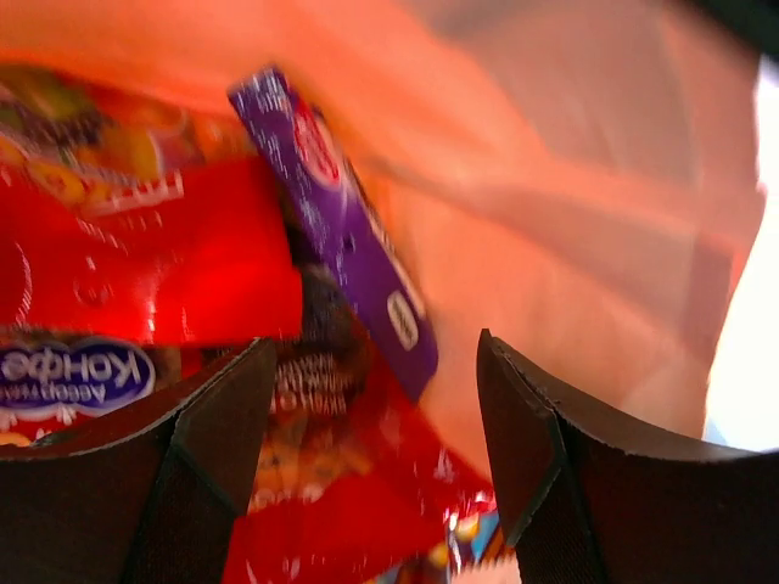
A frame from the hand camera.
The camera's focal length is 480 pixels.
The true length of the purple packet at (331, 207), not its pixel size, is 133 mm.
The large red packet at (146, 256) appears at a camera distance of 213 mm.
The range from the camera to the purple packet at (331, 207) is 174 mm.
